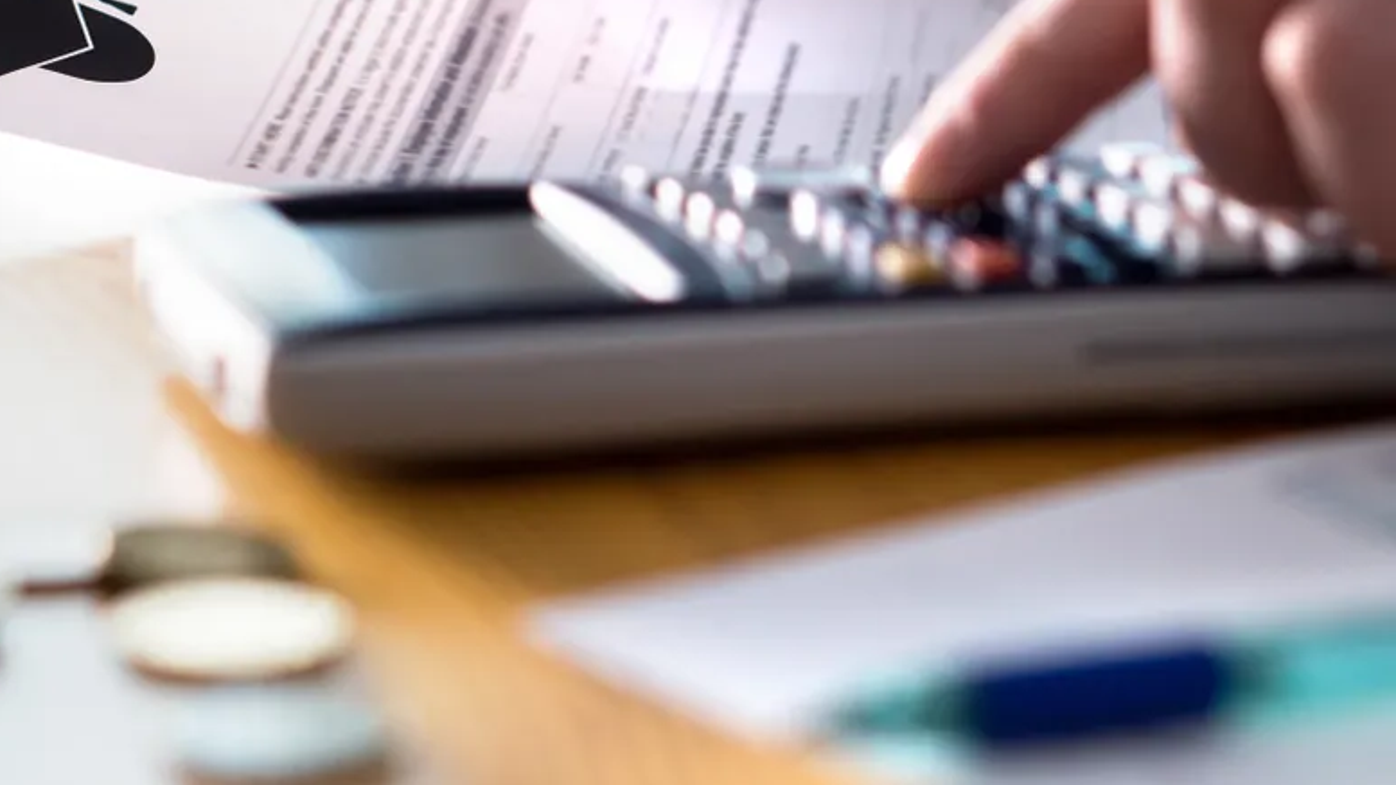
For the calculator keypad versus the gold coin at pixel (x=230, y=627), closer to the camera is the gold coin.
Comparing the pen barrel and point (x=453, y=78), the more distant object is point (x=453, y=78).
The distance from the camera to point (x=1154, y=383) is 18.2 inches.
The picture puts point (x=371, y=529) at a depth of 17.2 inches.
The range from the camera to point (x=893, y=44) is 26.8 inches.
